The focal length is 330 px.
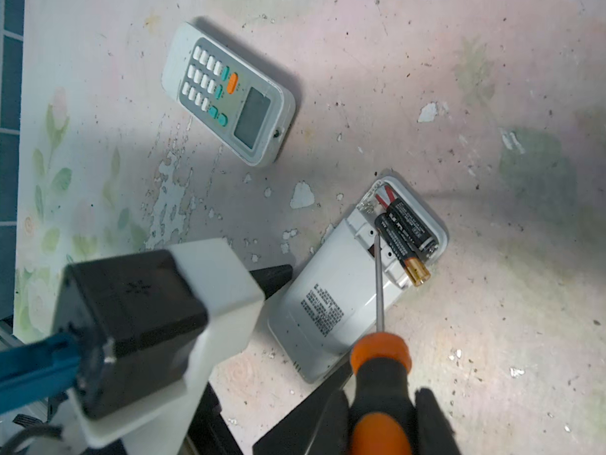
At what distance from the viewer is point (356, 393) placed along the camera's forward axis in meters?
0.080

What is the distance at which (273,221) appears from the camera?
0.843 ft

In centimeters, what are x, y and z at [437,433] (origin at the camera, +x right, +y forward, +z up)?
(2.6, 6.2, -3.7)

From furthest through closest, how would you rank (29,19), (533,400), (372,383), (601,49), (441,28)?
(29,19) → (441,28) → (533,400) → (601,49) → (372,383)

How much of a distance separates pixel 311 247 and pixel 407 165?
86mm

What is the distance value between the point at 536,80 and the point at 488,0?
0.049m

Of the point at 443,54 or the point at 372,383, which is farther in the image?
the point at 443,54

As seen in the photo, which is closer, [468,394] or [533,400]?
[533,400]

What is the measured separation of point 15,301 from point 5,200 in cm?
14.2

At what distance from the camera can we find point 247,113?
0.805 feet

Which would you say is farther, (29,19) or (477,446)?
(29,19)

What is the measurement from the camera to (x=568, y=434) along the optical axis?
5.53 inches

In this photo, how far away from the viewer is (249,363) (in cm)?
27.8

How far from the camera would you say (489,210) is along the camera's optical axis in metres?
0.159

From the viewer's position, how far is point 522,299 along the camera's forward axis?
15.1 centimetres

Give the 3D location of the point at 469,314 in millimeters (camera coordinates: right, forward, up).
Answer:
(90, 168, -45)

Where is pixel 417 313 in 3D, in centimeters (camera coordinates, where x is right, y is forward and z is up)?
(6.7, 18.7, -4.7)

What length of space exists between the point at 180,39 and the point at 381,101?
18.3 cm

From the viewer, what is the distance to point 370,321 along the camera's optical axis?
20.6 cm

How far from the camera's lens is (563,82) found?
0.441 ft

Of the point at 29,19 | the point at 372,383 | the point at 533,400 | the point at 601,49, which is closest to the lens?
the point at 372,383

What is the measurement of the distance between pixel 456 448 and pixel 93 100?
0.462 m

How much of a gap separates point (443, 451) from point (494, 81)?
0.535 ft
